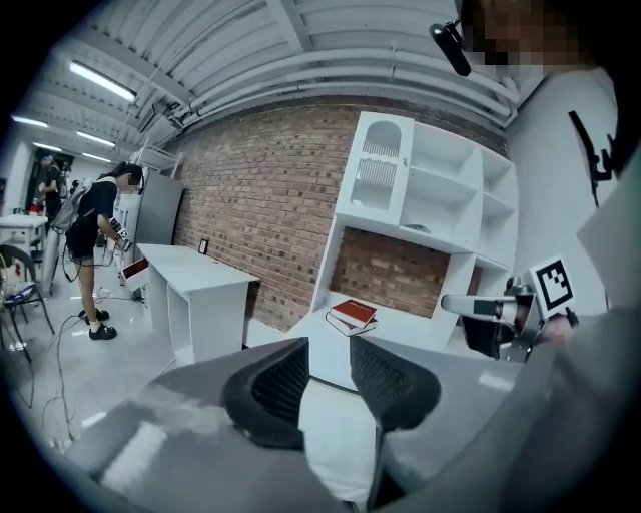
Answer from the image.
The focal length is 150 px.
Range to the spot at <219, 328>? Roughly 80 centimeters
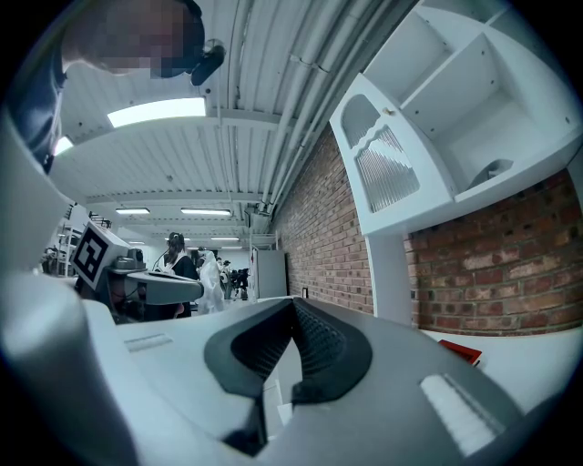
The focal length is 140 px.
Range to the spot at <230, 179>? Roughly 242 centimeters
